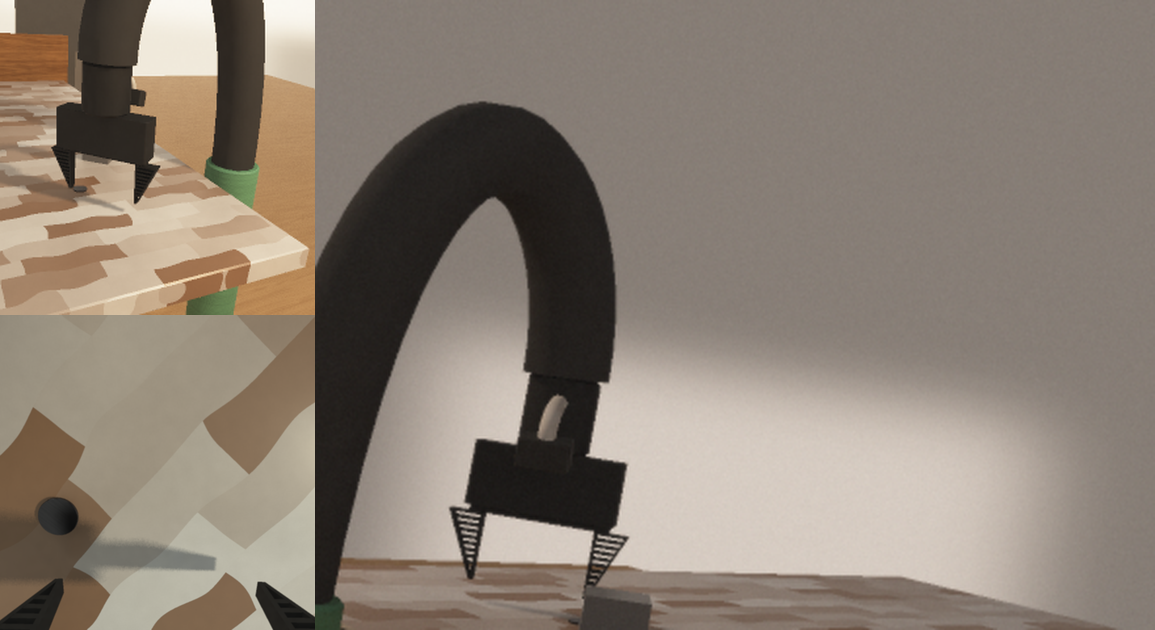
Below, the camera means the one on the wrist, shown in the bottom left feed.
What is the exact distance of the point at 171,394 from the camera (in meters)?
0.115

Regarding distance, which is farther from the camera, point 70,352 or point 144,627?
point 144,627

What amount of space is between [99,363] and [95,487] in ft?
0.189

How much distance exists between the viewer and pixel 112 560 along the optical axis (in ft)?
0.446

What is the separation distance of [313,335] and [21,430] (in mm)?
137

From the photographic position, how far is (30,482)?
4.82 inches

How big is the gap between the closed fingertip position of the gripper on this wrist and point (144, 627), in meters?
0.045

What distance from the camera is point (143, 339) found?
108 mm

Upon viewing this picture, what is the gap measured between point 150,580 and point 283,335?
13.5 cm

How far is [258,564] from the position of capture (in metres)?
0.141

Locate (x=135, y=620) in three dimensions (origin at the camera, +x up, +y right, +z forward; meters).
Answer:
(-0.087, -0.013, 0.147)

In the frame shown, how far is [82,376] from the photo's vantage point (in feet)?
0.364

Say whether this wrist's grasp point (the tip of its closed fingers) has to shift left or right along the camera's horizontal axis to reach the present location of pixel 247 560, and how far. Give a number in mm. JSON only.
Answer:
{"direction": "right", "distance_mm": 48}

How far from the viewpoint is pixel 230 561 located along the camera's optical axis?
140 mm

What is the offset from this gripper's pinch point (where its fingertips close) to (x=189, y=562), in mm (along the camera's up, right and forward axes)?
(6, 17, 16)

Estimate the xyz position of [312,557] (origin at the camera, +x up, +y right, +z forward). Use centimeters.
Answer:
(-4.6, 8.4, 14.1)

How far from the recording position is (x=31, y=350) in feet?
0.351

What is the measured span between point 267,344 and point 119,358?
0.065 meters

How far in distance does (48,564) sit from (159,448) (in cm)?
8.8

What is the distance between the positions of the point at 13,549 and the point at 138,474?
0.260ft

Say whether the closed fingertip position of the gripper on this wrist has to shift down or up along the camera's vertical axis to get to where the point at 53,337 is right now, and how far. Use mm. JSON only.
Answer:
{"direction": "up", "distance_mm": 113}

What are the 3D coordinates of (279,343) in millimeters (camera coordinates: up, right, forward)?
(56, 53, 112)

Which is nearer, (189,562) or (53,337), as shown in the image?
(53,337)

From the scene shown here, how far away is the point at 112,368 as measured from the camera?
11.1cm

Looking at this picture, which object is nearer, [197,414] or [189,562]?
[197,414]
